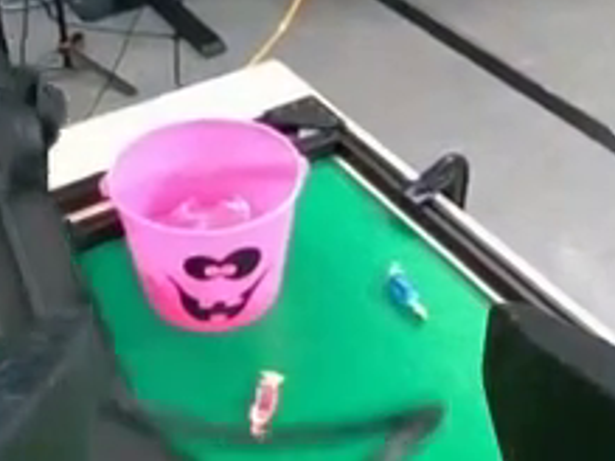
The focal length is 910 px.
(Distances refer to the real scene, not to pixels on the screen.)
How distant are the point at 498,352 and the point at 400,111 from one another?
251.1 cm

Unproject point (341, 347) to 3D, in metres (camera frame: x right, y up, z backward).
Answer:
(0.024, -0.089, -0.714)

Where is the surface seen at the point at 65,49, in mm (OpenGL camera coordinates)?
(-737, 551, -2697)

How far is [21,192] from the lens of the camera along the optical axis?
1.150 ft

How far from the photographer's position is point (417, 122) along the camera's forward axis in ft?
8.311

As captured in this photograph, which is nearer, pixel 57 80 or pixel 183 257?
pixel 183 257

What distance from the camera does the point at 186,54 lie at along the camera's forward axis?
275.2 centimetres

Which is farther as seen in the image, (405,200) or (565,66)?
(565,66)

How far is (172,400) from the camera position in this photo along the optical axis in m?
0.669

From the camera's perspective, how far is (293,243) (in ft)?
2.636

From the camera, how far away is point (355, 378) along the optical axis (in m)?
0.693

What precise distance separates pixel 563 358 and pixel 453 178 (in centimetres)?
76.4

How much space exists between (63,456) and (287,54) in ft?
9.114

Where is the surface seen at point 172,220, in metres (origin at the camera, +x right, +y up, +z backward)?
(-0.113, 0.008, -0.750)

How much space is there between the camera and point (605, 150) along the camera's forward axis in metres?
2.466

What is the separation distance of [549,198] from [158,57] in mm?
1211

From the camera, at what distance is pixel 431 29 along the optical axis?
9.717 ft

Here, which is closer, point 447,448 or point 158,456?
point 158,456

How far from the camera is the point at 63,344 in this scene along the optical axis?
91mm

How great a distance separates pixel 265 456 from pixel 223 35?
2392mm

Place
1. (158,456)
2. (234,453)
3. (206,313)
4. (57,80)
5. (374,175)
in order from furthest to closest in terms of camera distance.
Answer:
(57,80)
(374,175)
(206,313)
(234,453)
(158,456)

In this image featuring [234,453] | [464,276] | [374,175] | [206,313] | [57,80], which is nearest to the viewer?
[234,453]

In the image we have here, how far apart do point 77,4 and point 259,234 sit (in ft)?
7.968
